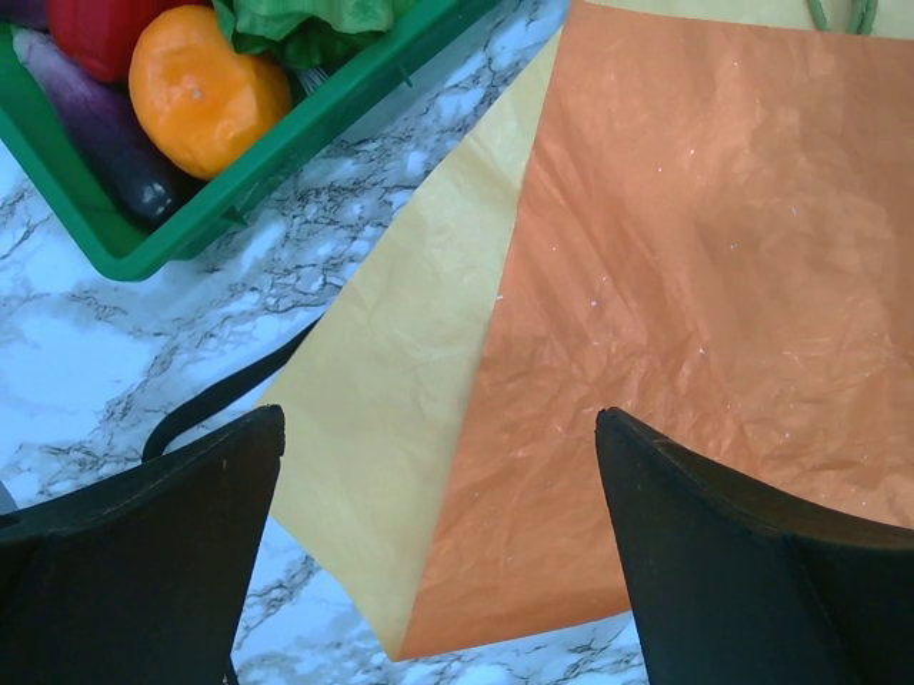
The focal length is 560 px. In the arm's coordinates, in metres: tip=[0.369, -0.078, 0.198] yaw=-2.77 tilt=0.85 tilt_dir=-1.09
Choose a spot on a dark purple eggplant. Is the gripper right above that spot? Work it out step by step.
Dark purple eggplant: at (102, 129)
Where the gripper would land: (482, 376)
Gap right in the picture ≈ -0.206 m
Gap up in the picture ≈ 0.135 m
Picture right, in the arm's axes = (cos(yaw), sin(yaw)) = (cos(-2.77), sin(-2.77)) = (-0.932, -0.363)
Picture up, in the arm's axes = (-sin(yaw), cos(yaw)) = (0.363, -0.932)
Move = gap right * picture right + gap up * picture up = -0.206 * (-0.932, -0.363) + 0.135 * (0.363, -0.932) = (0.241, -0.051) m
Target = tip + move = (0.369, -0.078) + (0.241, -0.051) = (0.610, -0.129) m
Length of the move = sqrt(0.241^2 + (-0.051)^2) = 0.246 m
Lined up (within 0.02 m)? 0.246 >= 0.02, so no
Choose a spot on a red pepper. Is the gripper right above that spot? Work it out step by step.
Red pepper: at (102, 27)
Where the gripper would land: (482, 376)
Gap right in the picture ≈ -0.190 m
Gap up in the picture ≈ 0.178 m
Picture right, in the arm's axes = (cos(yaw), sin(yaw)) = (cos(-2.77), sin(-2.77)) = (-0.932, -0.363)
Picture up, in the arm's axes = (-sin(yaw), cos(yaw)) = (0.363, -0.932)
Move = gap right * picture right + gap up * picture up = -0.190 * (-0.932, -0.363) + 0.178 * (0.363, -0.932) = (0.242, -0.097) m
Target = tip + move = (0.369, -0.078) + (0.242, -0.097) = (0.611, -0.175) m
Length of the move = sqrt(0.242^2 + (-0.097)^2) = 0.261 m
Lined up (within 0.02 m)? 0.261 >= 0.02, so no
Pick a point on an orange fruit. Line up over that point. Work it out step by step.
Orange fruit: at (209, 89)
Where the gripper would land: (482, 376)
Gap right in the picture ≈ -0.133 m
Gap up in the picture ≈ 0.145 m
Picture right, in the arm's axes = (cos(yaw), sin(yaw)) = (cos(-2.77), sin(-2.77)) = (-0.932, -0.363)
Picture up, in the arm's axes = (-sin(yaw), cos(yaw)) = (0.363, -0.932)
Move = gap right * picture right + gap up * picture up = -0.133 * (-0.932, -0.363) + 0.145 * (0.363, -0.932) = (0.177, -0.087) m
Target = tip + move = (0.369, -0.078) + (0.177, -0.087) = (0.546, -0.165) m
Length of the move = sqrt(0.177^2 + (-0.087)^2) = 0.197 m
Lined up already (within 0.02 m)? 0.197 >= 0.02, so no
